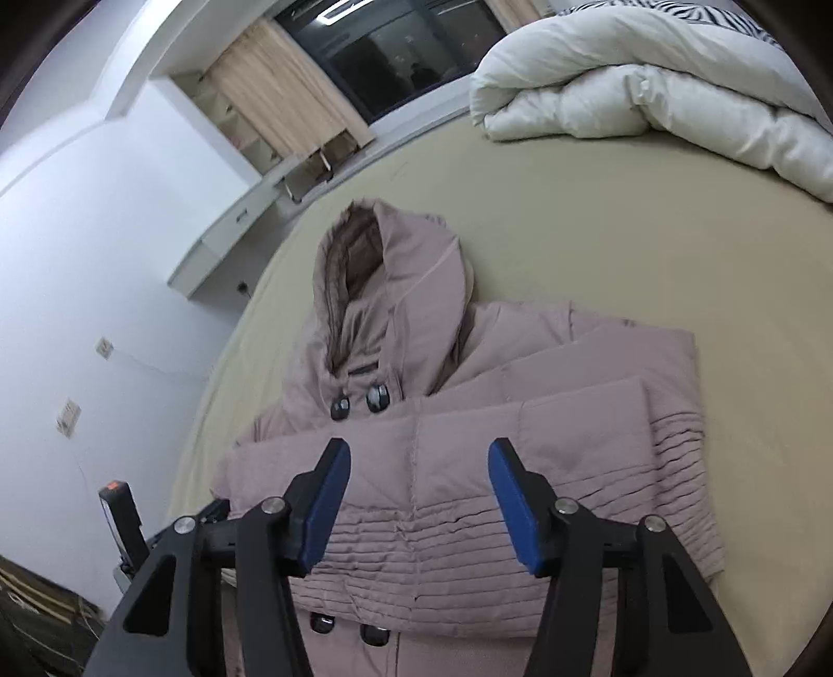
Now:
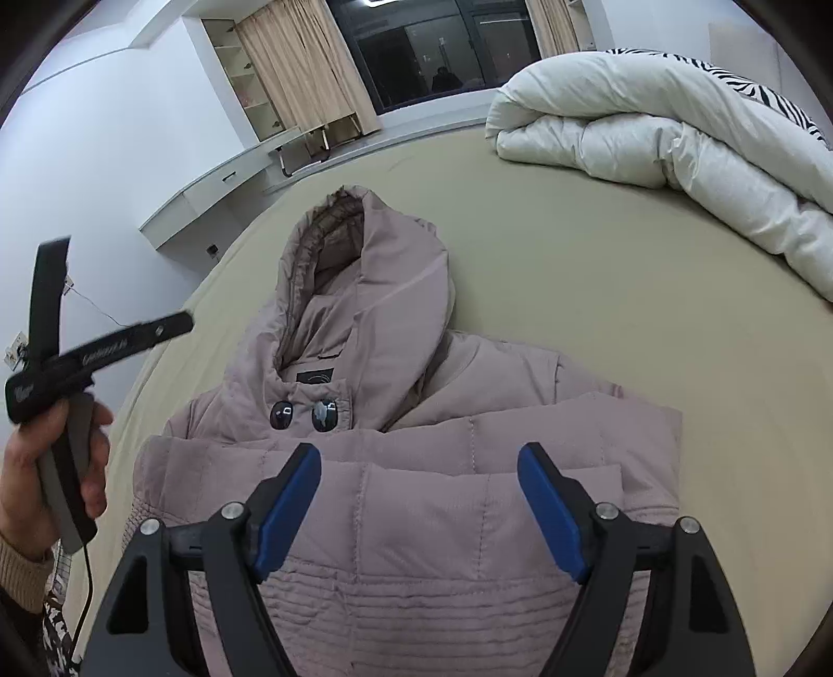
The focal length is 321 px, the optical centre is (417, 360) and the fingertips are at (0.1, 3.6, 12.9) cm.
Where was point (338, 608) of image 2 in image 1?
[402, 547]
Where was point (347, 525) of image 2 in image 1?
[404, 468]
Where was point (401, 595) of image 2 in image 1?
[450, 520]
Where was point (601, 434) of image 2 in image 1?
[618, 358]
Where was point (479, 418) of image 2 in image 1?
[509, 365]
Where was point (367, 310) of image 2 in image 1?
[398, 303]
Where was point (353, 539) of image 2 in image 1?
[409, 479]
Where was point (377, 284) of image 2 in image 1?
[402, 278]
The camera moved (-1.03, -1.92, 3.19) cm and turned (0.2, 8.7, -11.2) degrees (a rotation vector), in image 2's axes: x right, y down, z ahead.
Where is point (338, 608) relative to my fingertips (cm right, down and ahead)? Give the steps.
Match in image 1: (402, 547)
Lens distortion: too large to triangulate
Estimated depth ≈ 11.1 cm
Right of the camera ≈ -3.6 cm
Down from the camera ≈ 11.4 cm
From the fingertips = (right, down, depth) − fingertips = (-3.6, 11.4, 11.1) − (0.1, 3.6, 12.9) = (-3.7, 7.8, -1.8) cm
Between the fingers? no
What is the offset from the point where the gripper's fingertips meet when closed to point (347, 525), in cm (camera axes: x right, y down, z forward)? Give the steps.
Match in image 1: (404, 468)
Lens distortion: too large to triangulate
Estimated depth ≈ 13.2 cm
Right of the camera ≈ -3.2 cm
Down from the camera ≈ 7.6 cm
From the fingertips = (right, down, depth) − fingertips = (-3.2, 7.6, 13.2) − (0.1, 3.6, 12.9) = (-3.3, 4.0, 0.3) cm
Between the fingers? no
